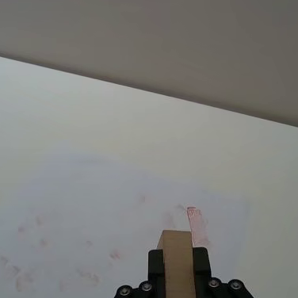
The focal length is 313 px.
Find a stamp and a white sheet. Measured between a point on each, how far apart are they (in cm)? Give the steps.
Stamp: at (176, 272), depth ≈ 17.9 cm
White sheet: at (98, 218), depth ≈ 30.6 cm
Offset in the image plane ≈ 7.6 cm
Depth offset = 30.6 − 17.9 = 12.7 cm
Distance = √(offset in the image plane² + depth offset²) = √(7.6² + 12.7²) = 14.8 cm
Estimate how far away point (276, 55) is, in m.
0.35
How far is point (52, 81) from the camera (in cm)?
44.3
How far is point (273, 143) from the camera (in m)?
0.38
